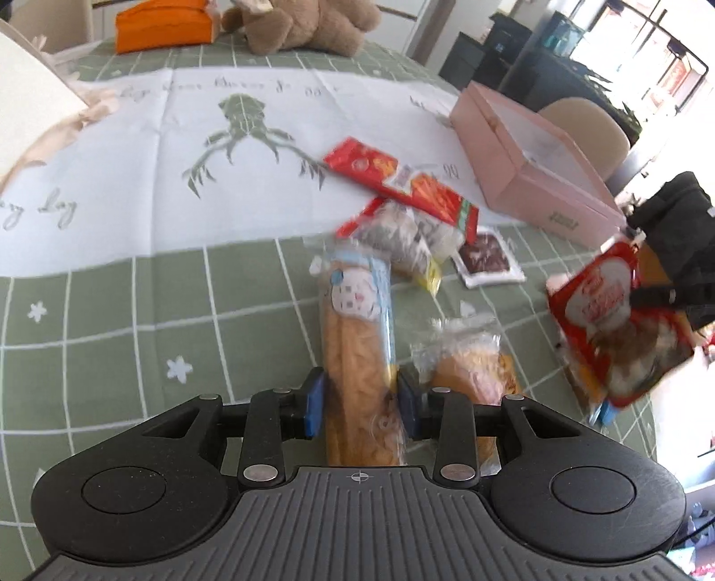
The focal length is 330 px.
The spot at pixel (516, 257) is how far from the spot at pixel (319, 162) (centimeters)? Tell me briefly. It's about 19.8 centimeters.
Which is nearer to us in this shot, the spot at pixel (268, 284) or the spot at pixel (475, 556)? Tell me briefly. Closer: the spot at pixel (475, 556)
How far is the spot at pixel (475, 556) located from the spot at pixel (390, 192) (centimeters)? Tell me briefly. Just about 25.1 centimeters.
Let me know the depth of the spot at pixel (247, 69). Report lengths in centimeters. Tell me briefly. Close to 33.5 centimeters.
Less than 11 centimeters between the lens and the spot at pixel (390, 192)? No
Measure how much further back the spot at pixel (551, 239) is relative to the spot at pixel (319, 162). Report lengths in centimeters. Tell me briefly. Estimated 6.5 centimeters.
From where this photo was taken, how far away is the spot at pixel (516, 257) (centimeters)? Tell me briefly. Approximately 28.8 centimeters.
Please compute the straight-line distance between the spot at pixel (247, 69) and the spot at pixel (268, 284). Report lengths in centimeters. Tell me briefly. 32.4 centimeters or so.
